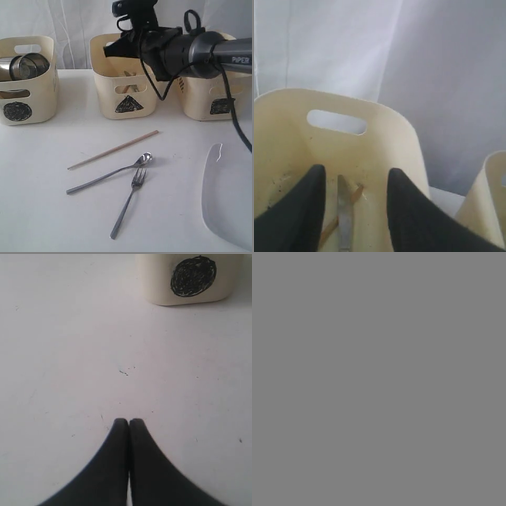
Q1. What's the planar correction from the current tool axis to the flat steel knife at pixel (344, 221)?
A1. 1.6 cm left and 17.4 cm down.

Q2. How far in the gripper's pointing direction does the thin wooden chopstick at pixel (358, 191) lie beyond the fingertips?
A2. 20.6 cm.

Q3. From the tips of the fingers, how far forward along the approach axis is the flat steel knife at pixel (344, 221)?
A3. 16.6 cm.

Q4. Which way and how far, horizontally and vertically, to line the fingers up with the thin wooden chopstick at pixel (358, 191)?
A4. 0.3 cm right and 15.9 cm down.

